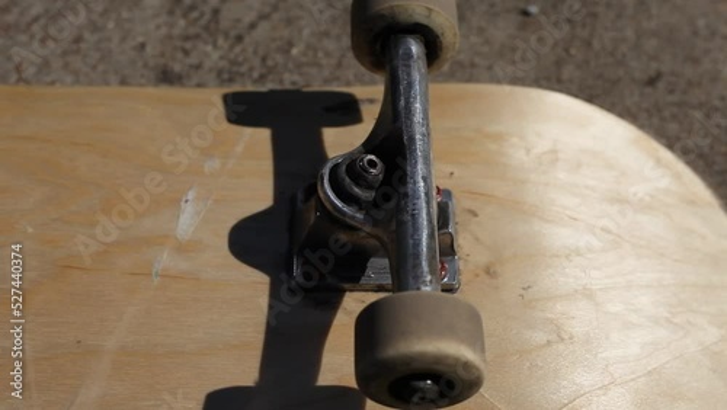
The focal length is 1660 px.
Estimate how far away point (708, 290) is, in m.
0.89
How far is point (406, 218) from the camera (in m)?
0.80
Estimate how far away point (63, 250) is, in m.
0.86
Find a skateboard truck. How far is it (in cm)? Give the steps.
Position in the image: (383, 198)
Edge pixels: (359, 288), (420, 38)
Apparent size = sqrt((420 - 359)^2 + (288 - 38)^2) = 257 px
Actual size: about 13.0 cm
Distance from the camera = focal length * actual size / apparent size = 1660 * 13.0 / 257 = 84.0 cm
